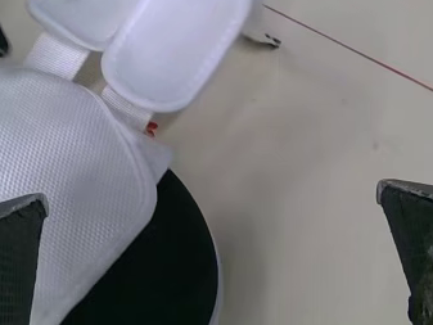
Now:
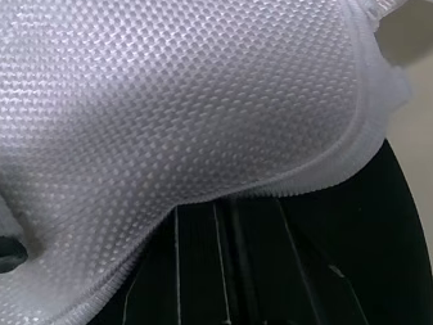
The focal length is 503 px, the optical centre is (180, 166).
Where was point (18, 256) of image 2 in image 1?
on the gripper
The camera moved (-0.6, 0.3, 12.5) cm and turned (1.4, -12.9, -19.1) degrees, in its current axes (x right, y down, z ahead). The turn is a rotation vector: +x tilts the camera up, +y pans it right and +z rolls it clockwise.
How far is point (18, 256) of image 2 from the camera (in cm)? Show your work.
Match in image 1: it moves with the camera, so can't triangulate
Depth ~ 7.0 cm
